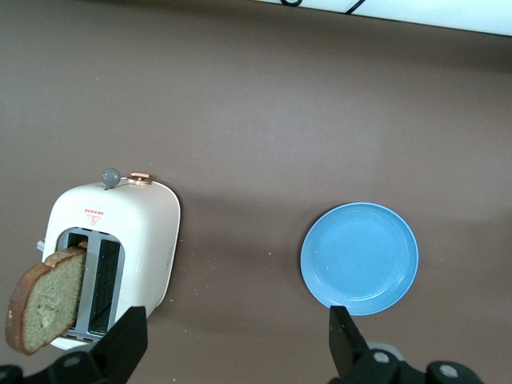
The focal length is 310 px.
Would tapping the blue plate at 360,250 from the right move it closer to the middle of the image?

yes

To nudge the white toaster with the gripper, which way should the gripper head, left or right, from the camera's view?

left

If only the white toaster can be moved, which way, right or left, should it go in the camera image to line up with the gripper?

right

